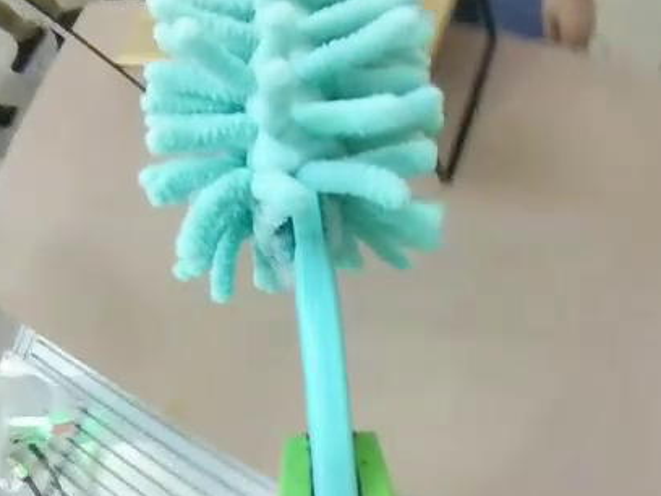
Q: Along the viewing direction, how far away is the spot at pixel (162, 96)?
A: The range from the camera to the spot at pixel (162, 96) is 150 mm.
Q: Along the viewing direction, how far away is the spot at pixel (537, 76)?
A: The range from the camera to the spot at pixel (537, 76) is 620 mm.
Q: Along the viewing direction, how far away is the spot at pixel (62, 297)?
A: The range from the camera to the spot at pixel (62, 297) is 805 mm.
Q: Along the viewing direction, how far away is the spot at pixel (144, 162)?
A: The range from the camera to the spot at pixel (144, 162) is 807 mm.
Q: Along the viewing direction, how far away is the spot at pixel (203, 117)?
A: The range from the camera to the spot at pixel (203, 117) is 145 mm.
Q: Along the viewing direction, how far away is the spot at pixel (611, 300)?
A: The range from the camera to the spot at pixel (611, 300) is 524 mm.
